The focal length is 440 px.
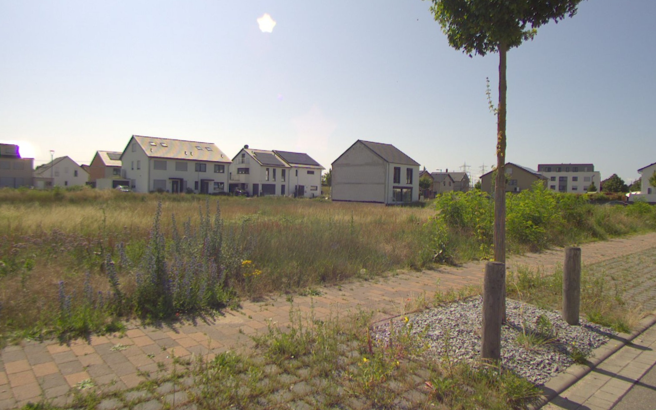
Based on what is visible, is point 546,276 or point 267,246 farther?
point 546,276

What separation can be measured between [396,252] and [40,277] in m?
5.89

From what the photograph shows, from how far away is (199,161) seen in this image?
70605mm

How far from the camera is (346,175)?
232ft

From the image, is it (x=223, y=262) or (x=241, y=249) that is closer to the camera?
(x=223, y=262)

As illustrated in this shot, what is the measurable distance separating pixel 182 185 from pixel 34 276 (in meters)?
65.6

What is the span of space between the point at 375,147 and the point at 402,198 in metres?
8.53

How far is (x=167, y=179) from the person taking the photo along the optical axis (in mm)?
67142

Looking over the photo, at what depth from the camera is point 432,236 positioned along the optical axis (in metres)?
9.96

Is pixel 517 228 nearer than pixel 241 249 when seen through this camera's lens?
No

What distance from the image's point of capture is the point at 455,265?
857 centimetres

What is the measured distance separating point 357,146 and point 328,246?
6219cm

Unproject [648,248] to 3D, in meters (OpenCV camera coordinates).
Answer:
(9.10, 1.18, 12.67)

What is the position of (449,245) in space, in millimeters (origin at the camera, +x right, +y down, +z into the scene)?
(2655, 860, 9652)

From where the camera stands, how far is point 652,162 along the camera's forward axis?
63.7 metres

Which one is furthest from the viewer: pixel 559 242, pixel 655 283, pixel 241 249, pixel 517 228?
pixel 559 242

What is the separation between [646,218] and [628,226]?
4792 millimetres

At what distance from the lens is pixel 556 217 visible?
15.7 metres

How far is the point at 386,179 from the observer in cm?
6448

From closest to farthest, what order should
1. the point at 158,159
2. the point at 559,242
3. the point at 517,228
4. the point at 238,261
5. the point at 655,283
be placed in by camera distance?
1. the point at 238,261
2. the point at 655,283
3. the point at 517,228
4. the point at 559,242
5. the point at 158,159

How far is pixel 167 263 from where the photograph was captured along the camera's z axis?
211 inches

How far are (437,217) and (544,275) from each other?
3.40 m

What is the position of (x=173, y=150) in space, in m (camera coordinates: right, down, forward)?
(-24.85, -8.46, 69.35)
